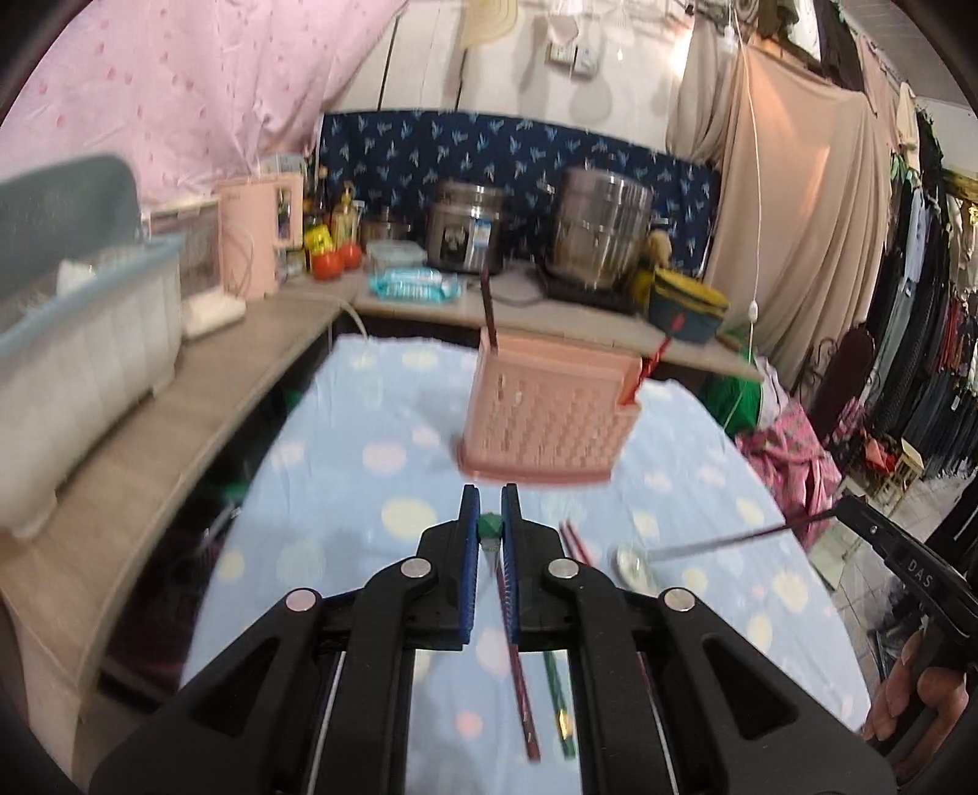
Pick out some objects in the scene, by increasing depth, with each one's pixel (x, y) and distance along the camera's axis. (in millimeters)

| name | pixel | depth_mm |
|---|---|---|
| metal spoon | [631, 566] | 330 |
| pink plastic basket | [541, 410] | 363 |
| red tomato | [328, 265] | 818 |
| red tomato | [351, 252] | 910 |
| silver rice cooker | [464, 228] | 936 |
| green plastic bag | [734, 403] | 974 |
| yellow bottle | [343, 219] | 999 |

